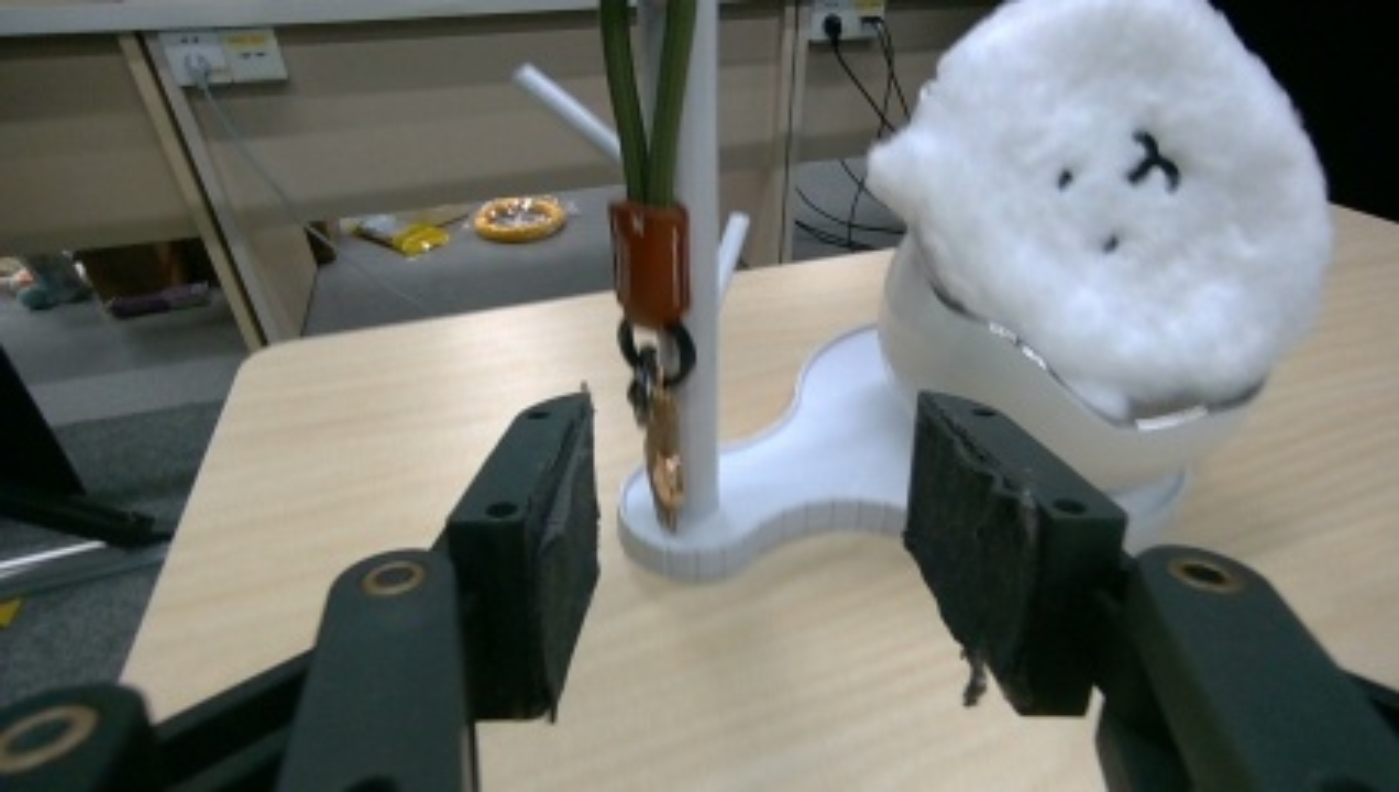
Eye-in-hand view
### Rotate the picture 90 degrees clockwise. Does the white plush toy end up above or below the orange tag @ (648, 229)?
Below.

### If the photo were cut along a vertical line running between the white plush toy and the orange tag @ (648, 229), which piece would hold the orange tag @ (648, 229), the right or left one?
Left.

